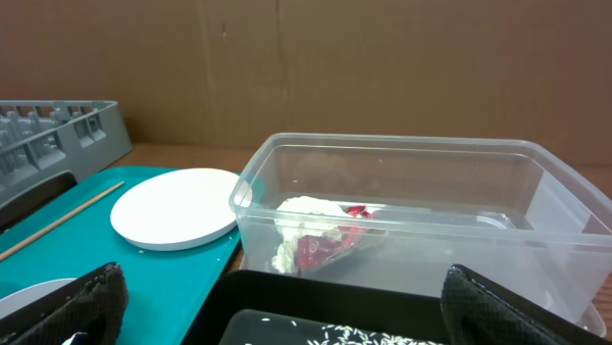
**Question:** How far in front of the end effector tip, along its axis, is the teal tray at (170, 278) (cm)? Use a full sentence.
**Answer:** The forward offset of the teal tray from the gripper's fingertips along the gripper's pointing direction is 19.5 centimeters.

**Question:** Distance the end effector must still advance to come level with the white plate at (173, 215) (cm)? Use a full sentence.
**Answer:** Looking down the gripper's axis, the fingertips are behind the white plate at (173, 215) by 30.3 centimeters.

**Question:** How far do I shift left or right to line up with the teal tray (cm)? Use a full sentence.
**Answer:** The off-center distance of the teal tray from the gripper centerline is 12.1 centimeters to the left.

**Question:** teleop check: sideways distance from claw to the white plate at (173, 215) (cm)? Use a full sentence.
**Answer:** Centering the tool tip on the white plate at (173, 215) calls for a sideways translation of 14.9 centimeters to the left.

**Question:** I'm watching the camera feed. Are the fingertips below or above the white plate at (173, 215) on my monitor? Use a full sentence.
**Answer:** In the 2D image, the fingertips are below the white plate at (173, 215).

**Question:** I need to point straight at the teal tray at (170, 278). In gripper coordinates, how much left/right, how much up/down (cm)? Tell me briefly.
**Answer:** You'd move 12.1 centimeters to the left and 19.0 centimeters down.

